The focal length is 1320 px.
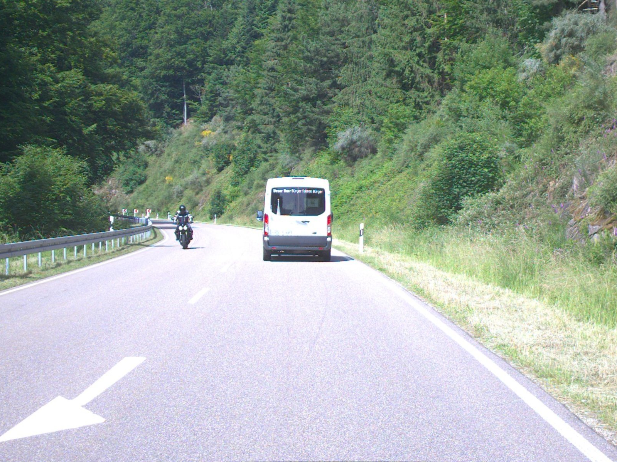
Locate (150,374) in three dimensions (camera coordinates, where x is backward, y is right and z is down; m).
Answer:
(-12.15, -1.44, 1.31)

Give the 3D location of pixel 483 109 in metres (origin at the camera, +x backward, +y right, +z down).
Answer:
(-64.79, 8.59, -5.93)

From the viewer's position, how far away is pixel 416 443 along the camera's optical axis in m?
8.65

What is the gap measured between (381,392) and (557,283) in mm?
11773

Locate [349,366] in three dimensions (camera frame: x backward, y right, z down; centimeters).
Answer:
(-1292, 40, 132)

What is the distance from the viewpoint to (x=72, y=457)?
815 cm

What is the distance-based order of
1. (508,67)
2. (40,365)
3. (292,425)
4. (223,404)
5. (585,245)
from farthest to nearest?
(508,67) → (585,245) → (40,365) → (223,404) → (292,425)

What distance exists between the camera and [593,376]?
11919mm

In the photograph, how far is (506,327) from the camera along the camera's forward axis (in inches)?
638

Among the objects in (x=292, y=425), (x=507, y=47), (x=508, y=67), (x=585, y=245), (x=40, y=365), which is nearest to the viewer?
(x=292, y=425)

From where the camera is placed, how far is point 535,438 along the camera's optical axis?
8848 mm

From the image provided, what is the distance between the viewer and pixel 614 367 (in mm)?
12459

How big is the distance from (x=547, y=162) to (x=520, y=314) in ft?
93.2

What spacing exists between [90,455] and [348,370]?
4.66m

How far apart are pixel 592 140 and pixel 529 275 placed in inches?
834

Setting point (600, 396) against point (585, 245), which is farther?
point (585, 245)

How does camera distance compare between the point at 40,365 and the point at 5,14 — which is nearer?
the point at 40,365

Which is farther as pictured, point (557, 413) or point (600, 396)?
point (600, 396)

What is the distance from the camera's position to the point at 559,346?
1407 cm

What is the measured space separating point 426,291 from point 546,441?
16.0 metres

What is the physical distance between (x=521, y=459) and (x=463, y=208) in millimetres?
43702

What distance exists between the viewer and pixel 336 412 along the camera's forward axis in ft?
32.8

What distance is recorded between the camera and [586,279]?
72.2ft
